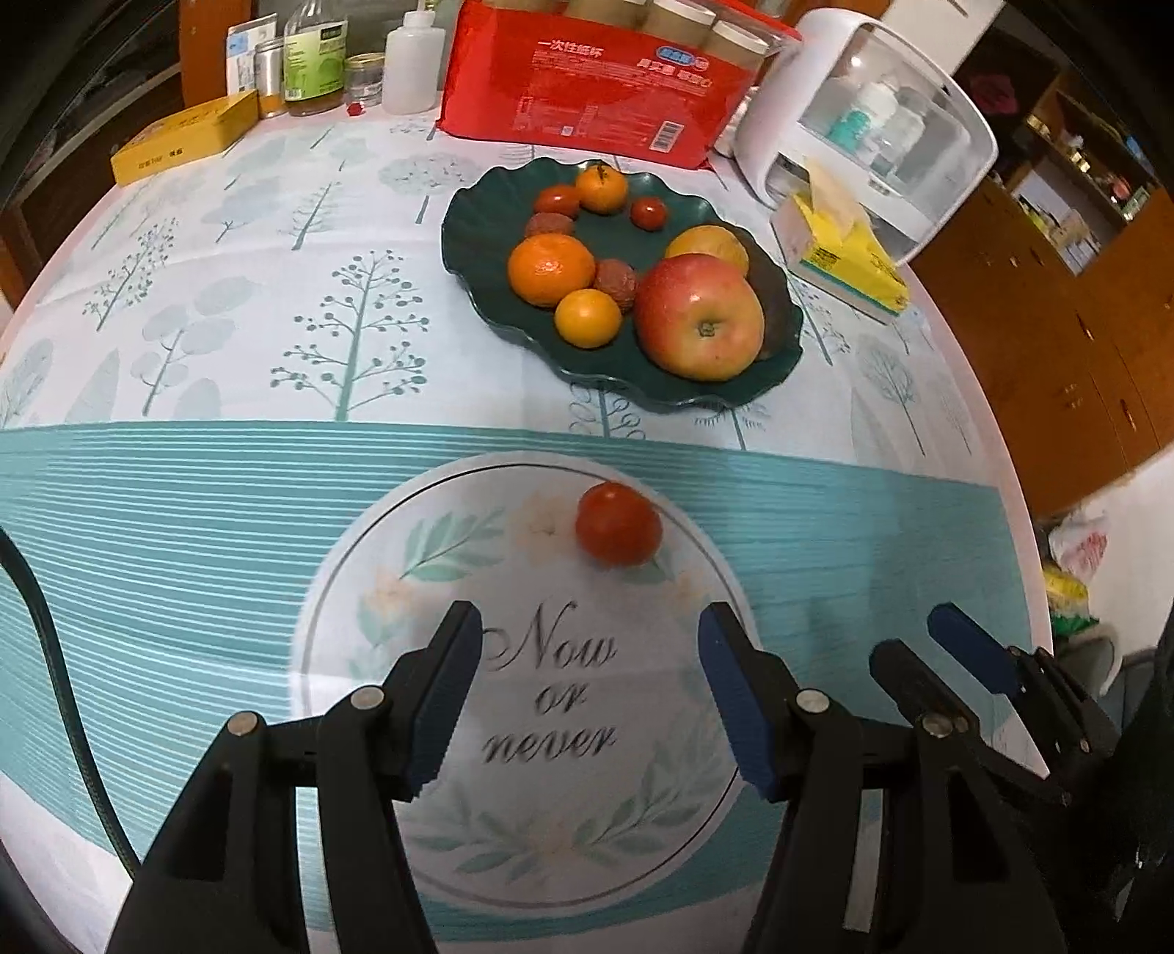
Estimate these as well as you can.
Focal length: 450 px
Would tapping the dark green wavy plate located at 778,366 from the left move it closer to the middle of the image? no
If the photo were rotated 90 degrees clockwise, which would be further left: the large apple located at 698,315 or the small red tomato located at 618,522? the small red tomato
